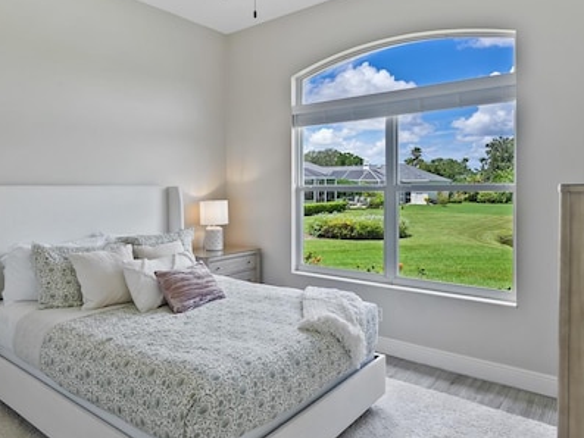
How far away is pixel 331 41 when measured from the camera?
3976 mm

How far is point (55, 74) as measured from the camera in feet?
10.3

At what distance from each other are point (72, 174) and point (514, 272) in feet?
11.0

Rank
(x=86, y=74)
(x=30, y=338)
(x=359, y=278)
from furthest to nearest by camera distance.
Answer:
(x=359, y=278)
(x=86, y=74)
(x=30, y=338)

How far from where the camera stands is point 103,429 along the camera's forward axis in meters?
1.83

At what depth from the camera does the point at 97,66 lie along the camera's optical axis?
3.44 m

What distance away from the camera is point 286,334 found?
2.20 meters

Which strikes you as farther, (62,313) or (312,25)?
(312,25)

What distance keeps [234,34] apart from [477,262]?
325 centimetres

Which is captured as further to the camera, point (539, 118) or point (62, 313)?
point (539, 118)

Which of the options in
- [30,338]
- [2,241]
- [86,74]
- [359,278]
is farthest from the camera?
[359,278]

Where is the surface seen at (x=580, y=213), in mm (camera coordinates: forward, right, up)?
(1931, 1155, 19)

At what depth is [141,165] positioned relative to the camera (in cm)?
383

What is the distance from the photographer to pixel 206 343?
203cm

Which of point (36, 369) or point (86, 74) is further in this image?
point (86, 74)

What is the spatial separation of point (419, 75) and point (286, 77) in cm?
125

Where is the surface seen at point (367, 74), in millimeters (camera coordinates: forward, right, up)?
(3942, 632, 1263)

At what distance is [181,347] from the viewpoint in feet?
6.42

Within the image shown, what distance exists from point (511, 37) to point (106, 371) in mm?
3387

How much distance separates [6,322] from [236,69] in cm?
330

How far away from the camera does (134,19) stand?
372 cm

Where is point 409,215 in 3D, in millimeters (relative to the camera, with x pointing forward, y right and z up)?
(3805, 961, 29)

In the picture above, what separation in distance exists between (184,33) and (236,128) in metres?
1.06
